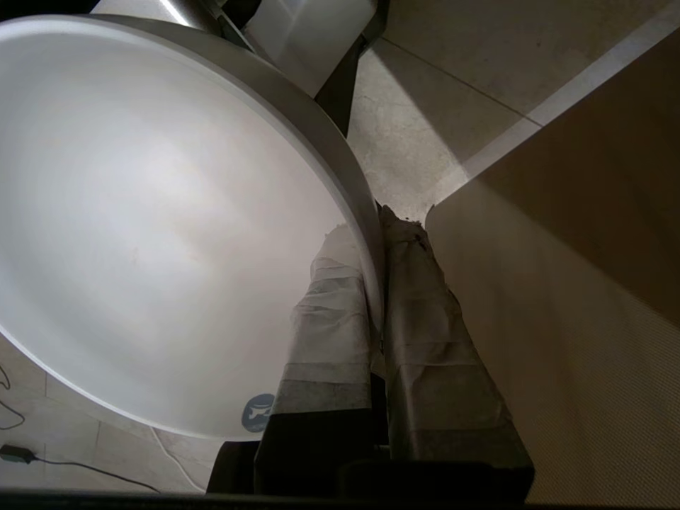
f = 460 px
what is distance between the open ribbed door at (588, 333) and pixel (608, 98)
A. 28.3 inches
B. 62.1 inches
C. 136.2 inches
D. 12.9 inches
D.
Give me the range from the camera to the open ribbed door at (588, 333).
A. 12.3 inches
B. 89.7 inches
C. 23.9 inches
D. 46.3 inches
A.
Please report the distance between the lens and pixel (30, 423).
A. 87.5 inches
B. 51.0 inches
B.
Tell which is farther away: pixel (664, 98) or pixel (588, 309).
A. pixel (664, 98)
B. pixel (588, 309)
A.
Pixel (588, 309) is how far from pixel (447, 209)?
A. 13.0 inches
B. 7.0 inches
A.
Say how far pixel (405, 182) is from pixel (30, 423).
A. 51.6 inches
B. 28.7 inches
C. 16.0 inches
D. 92.8 inches
A.
Seen from the camera, which is farther off, pixel (447, 209) or pixel (593, 142)?
A. pixel (593, 142)
B. pixel (447, 209)
B.
